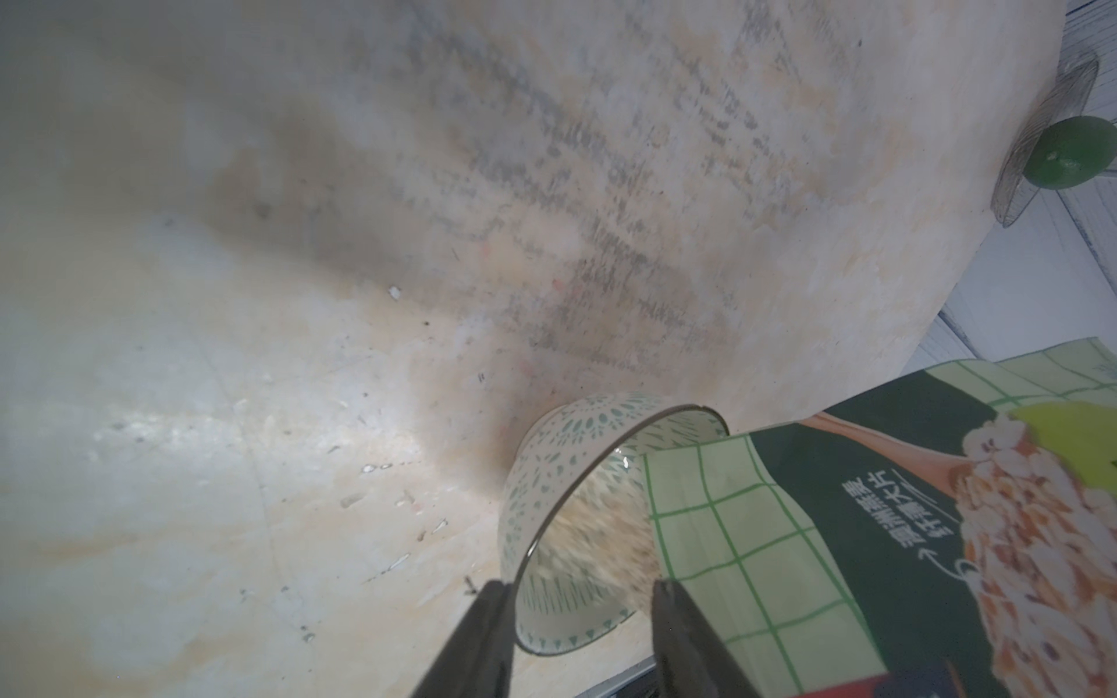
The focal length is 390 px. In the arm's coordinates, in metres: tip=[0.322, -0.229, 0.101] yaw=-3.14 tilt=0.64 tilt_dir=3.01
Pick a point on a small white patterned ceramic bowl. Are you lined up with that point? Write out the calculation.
Small white patterned ceramic bowl: at (548, 612)
Going straight down, the gripper lands at: (441, 408)
Error right in the picture: about 0.016 m
Error up in the picture: about -0.082 m
Picture right, in the arm's axes = (cos(yaw), sin(yaw)) = (cos(-3.14), sin(-3.14)) = (-1.000, -0.002)
Picture up, in the arm's axes = (-sin(yaw), cos(yaw)) = (0.002, -1.000)
Move = error right * picture right + error up * picture up = 0.016 * (-1.000, -0.002) + (-0.082) * (0.002, -1.000) = (-0.016, 0.082) m
New position = tip + move = (0.322, -0.229) + (-0.016, 0.082) = (0.306, -0.147) m
Distance to move = sqrt((-0.016)^2 + 0.082^2) = 0.084 m
Lined up (within 0.02 m)? 0.084 >= 0.02, so no
